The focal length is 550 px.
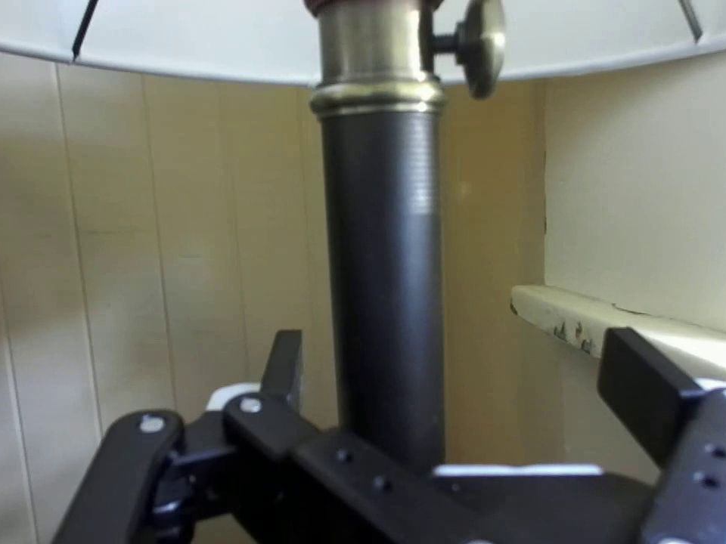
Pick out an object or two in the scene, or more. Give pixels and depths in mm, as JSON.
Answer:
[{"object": "brassy metal collar", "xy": [379, 53], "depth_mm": 141}, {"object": "lamp", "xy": [386, 286], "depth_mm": 148}]

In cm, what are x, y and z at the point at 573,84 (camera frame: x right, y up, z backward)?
(10.9, 9.7, -29.1)

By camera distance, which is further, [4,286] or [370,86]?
[4,286]

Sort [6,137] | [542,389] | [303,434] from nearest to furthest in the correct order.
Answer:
[303,434] → [542,389] → [6,137]

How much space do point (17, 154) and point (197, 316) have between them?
239 millimetres

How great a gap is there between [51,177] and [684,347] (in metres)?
0.57

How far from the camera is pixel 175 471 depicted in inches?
4.09

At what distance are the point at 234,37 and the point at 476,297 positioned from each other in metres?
0.35

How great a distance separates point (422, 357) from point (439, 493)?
7.4 cm

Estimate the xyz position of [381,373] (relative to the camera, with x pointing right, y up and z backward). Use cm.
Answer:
(0.5, -2.8, -15.3)

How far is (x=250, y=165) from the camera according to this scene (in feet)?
1.90

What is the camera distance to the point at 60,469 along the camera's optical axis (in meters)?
0.60

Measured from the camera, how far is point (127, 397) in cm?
59.7

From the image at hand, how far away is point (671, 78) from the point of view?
228 mm

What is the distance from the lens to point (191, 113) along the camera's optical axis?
56.5 cm

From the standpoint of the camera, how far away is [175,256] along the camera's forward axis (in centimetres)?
58.2

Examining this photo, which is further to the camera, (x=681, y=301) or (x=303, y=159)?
(x=303, y=159)

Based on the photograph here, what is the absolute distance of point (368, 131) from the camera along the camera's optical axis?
0.14 meters
